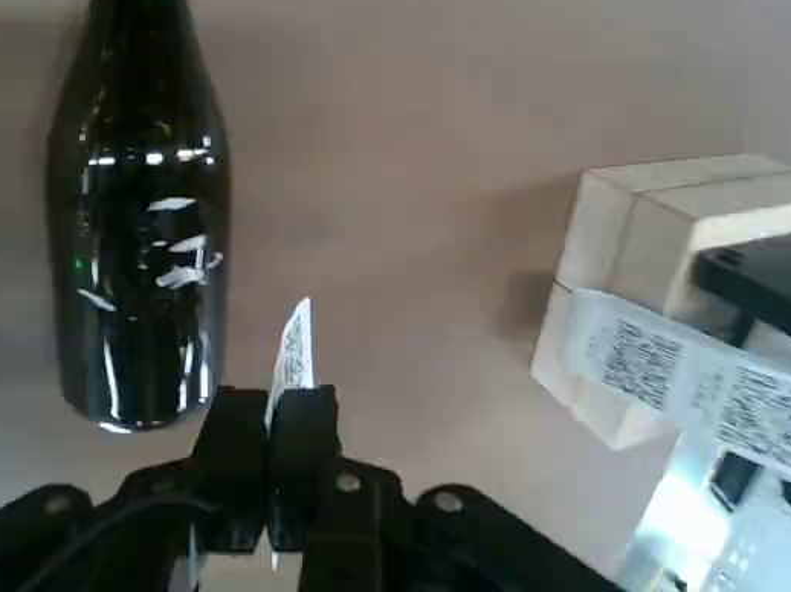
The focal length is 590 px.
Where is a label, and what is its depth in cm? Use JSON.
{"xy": [716, 389], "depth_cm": 33.5}
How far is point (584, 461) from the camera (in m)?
0.649
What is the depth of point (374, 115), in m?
0.361
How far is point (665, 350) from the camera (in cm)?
36.5
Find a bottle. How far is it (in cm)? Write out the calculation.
Pixel: (136, 142)
Endpoints: (48, 145), (226, 145)
Apparent span = 226 - 48 = 178 px
Physical span ~ 8.0 cm
Depth = focal length * physical span / apparent span = 590 * 8.0 / 178 = 26.5 cm
